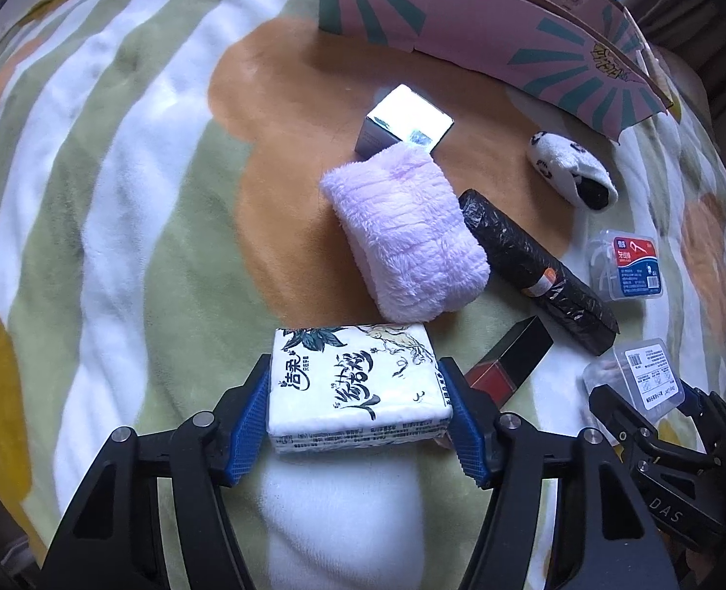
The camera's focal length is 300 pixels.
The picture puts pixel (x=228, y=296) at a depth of 138 mm.
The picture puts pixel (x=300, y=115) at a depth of 163 mm.
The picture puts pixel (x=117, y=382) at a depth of 119 mm.
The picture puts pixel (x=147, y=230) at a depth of 132 mm.
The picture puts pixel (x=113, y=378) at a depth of 119 mm.
